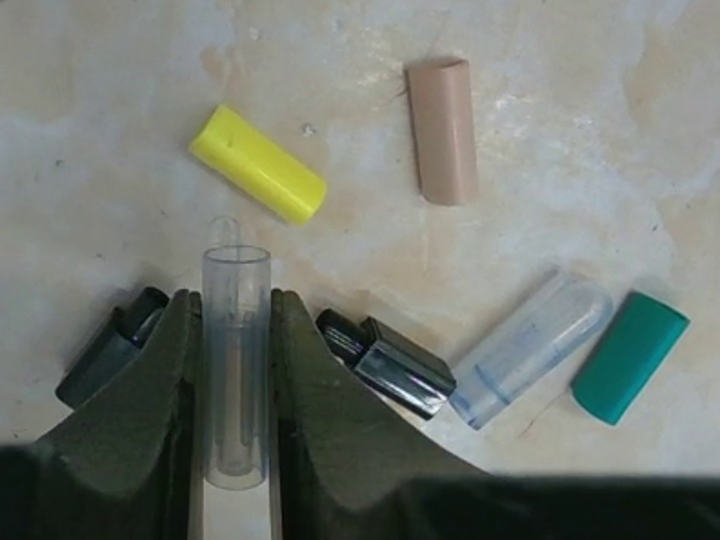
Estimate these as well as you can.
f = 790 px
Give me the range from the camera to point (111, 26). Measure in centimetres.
16.2
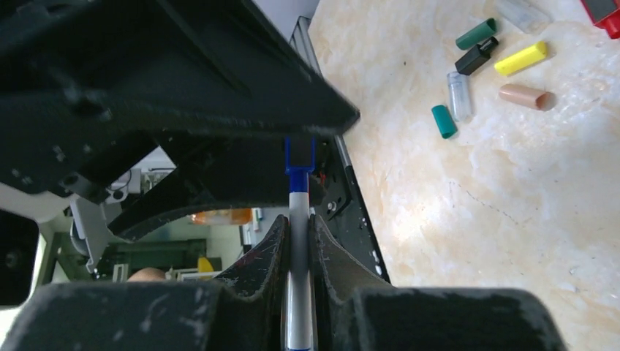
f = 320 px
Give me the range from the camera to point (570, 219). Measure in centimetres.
19.7
